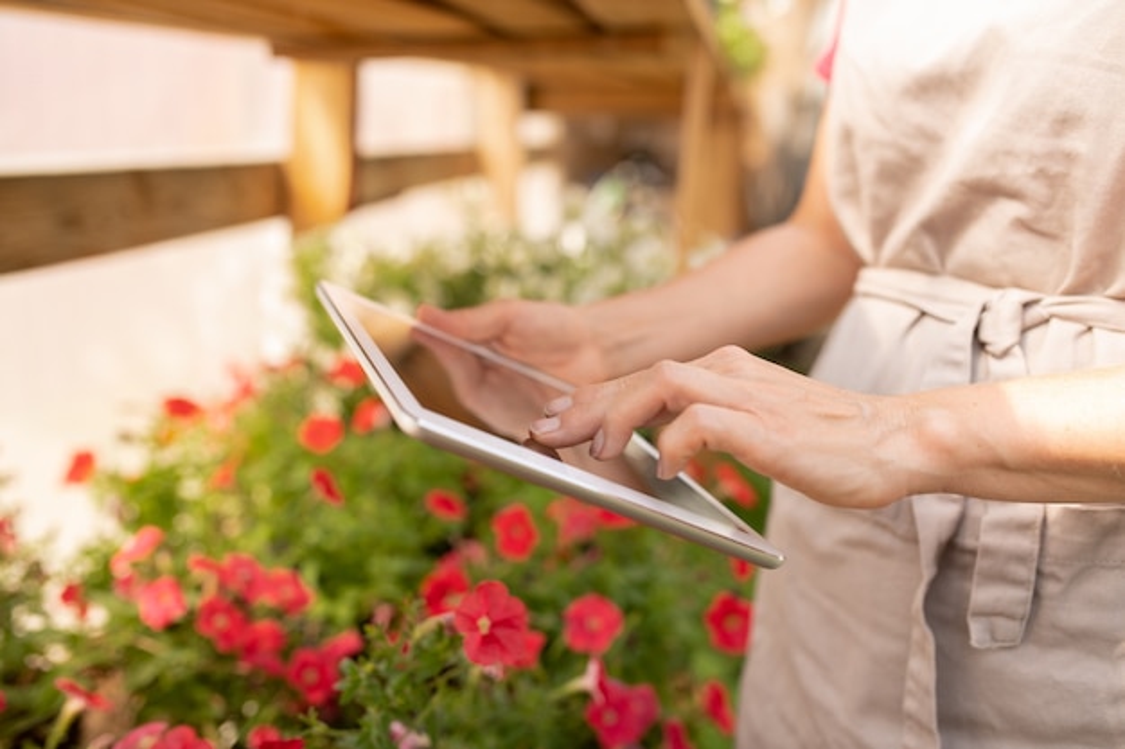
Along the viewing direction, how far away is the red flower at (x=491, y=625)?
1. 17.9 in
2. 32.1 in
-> 2.
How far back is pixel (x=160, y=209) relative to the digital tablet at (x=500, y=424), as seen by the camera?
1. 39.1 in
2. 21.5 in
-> 2.
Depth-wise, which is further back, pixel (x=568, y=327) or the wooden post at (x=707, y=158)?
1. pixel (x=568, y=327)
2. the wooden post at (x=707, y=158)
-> 2.
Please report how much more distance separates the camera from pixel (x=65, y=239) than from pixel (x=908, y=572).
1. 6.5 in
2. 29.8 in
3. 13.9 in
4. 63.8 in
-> 3.
